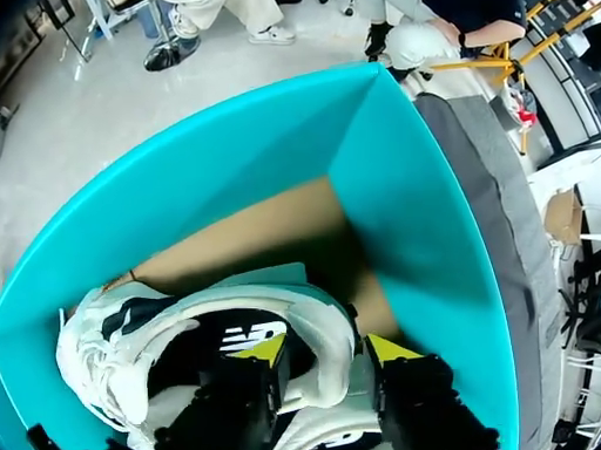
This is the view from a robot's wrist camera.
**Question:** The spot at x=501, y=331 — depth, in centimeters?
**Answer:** Roughly 8.3 cm.

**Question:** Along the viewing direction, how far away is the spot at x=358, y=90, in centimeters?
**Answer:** Roughly 10.5 cm.

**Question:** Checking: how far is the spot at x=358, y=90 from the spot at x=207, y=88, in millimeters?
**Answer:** Somewhere around 1292 mm.

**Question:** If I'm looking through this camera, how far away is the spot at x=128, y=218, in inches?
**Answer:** Somewhere near 4.5 in.

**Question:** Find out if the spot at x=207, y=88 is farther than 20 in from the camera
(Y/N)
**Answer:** Y

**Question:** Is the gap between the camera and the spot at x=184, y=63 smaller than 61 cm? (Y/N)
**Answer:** N

